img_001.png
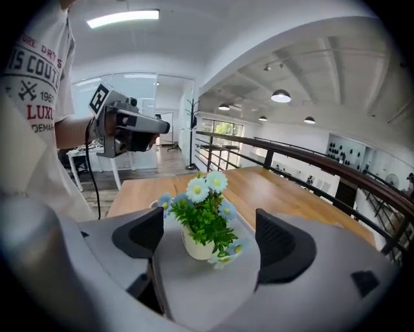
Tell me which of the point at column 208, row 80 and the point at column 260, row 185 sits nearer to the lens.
point at column 260, row 185

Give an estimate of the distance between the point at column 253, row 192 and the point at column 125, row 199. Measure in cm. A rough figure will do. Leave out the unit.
57

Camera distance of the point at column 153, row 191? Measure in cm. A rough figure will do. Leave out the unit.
39

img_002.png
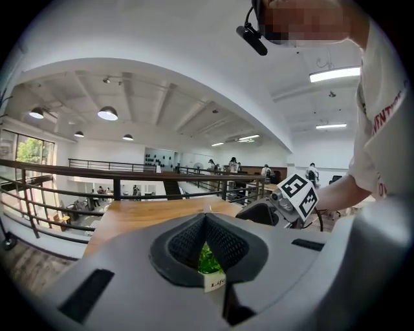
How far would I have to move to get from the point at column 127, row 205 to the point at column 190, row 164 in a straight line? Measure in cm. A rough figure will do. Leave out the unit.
577

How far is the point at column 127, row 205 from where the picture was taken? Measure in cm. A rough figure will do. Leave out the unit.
56

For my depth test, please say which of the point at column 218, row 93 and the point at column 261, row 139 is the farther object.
point at column 261, row 139

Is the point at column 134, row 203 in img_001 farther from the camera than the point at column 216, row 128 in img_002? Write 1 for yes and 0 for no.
0

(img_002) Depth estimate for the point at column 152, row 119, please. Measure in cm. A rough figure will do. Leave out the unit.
477

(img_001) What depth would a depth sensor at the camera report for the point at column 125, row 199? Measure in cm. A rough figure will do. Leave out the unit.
31

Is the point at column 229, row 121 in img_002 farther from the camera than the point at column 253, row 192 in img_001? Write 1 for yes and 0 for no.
1

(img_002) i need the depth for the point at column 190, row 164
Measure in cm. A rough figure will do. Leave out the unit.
631

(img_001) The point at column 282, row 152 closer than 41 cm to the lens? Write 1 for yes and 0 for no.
0

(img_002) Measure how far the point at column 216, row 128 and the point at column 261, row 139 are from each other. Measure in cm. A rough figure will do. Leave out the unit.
259

